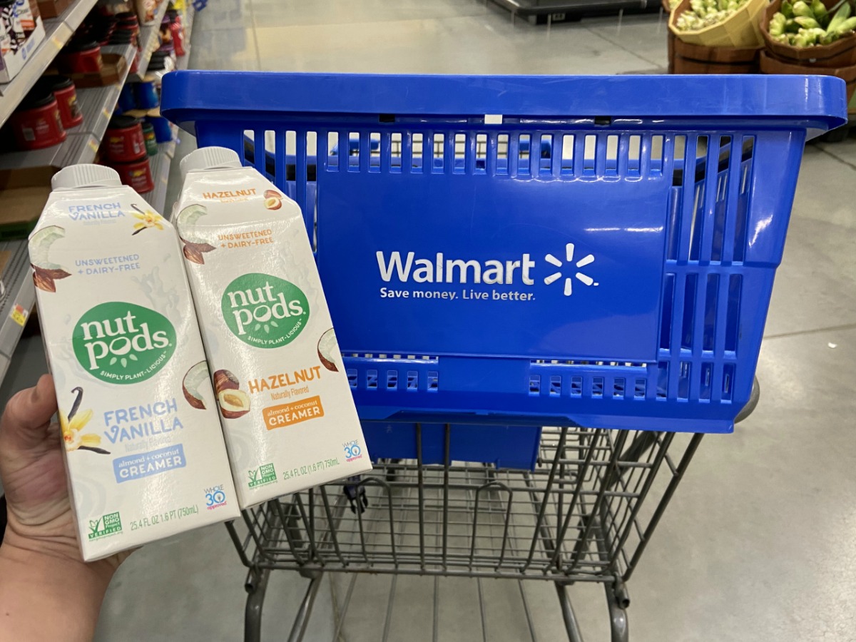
Relative to the camera, the carton cap at x=85, y=177 sits at a depth of 64.0 centimeters.
The image puts the walmart logo at x=482, y=269 at a depth of 68.5 centimeters.
The segment joining the carton cap at x=85, y=177 and the blue shopping basket at x=531, y=230 has a length of 29.1 centimeters.
Comparing pixel x=425, y=398 and pixel x=108, y=227, the more distant object is pixel x=425, y=398.
